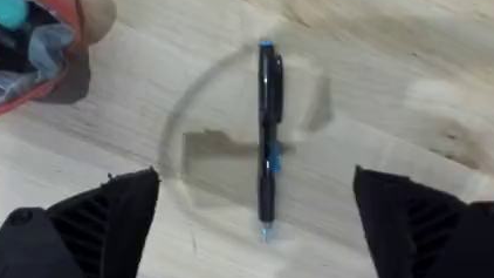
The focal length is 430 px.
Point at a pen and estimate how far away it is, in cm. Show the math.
Location: (268, 141)
Endpoints: (270, 42), (270, 225)
Size in pixels = 225 - 42 = 183 px
Real size ≈ 13.0 cm
Depth = focal length × real size / size in pixels = 430 × 13.0 / 183 = 30.5 cm
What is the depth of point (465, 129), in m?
0.304
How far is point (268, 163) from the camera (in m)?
0.308
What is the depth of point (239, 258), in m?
0.332
